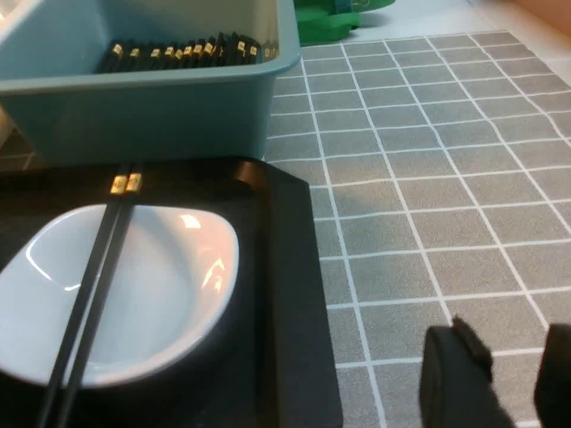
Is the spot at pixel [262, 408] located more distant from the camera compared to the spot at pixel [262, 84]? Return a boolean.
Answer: False
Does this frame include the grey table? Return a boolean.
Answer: True
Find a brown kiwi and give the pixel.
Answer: I can't find the brown kiwi in this picture.
